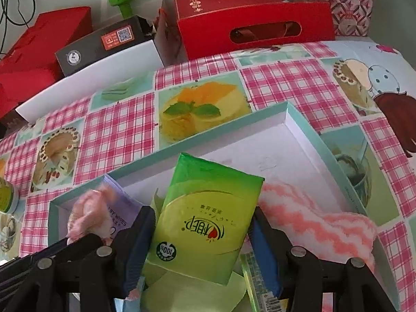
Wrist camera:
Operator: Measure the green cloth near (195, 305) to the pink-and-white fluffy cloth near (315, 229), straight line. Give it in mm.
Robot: Approx. 107 millimetres.
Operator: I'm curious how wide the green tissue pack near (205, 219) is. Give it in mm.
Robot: Approx. 43 millimetres.
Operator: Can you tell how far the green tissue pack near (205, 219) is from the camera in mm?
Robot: Approx. 98 millimetres.
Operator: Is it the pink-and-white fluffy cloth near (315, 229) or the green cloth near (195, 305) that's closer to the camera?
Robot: The pink-and-white fluffy cloth.
